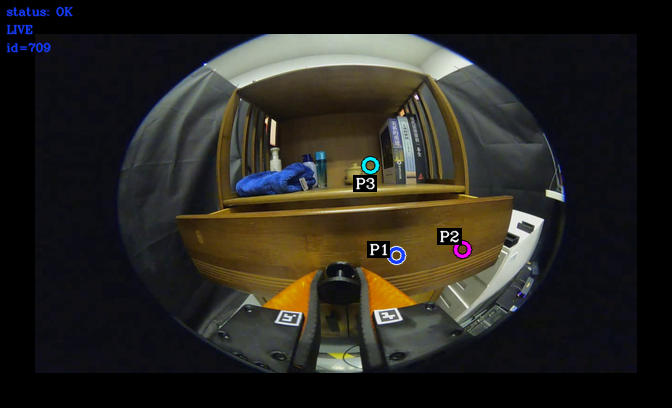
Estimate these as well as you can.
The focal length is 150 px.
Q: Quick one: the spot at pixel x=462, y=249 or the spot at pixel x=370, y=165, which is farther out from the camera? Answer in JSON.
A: {"answer": "spot at pixel x=370, y=165"}
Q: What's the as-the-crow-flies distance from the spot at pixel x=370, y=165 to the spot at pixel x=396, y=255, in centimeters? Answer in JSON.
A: {"answer_cm": 54.2}
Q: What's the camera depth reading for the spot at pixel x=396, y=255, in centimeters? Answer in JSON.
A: {"answer_cm": 14.8}
